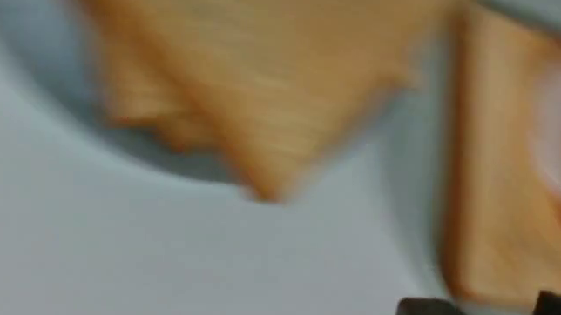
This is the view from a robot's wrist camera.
Operator: What's the straight distance from the point at (515,160) over to the point at (9,133)? Use m.
Robot: 0.199
Operator: What's the straight distance from the point at (360,299) over to the point at (449,202)? Use m.
Robot: 0.054
Operator: What's the straight distance from the point at (456,168) over to the point at (207,75)? Use m.
Robot: 0.131
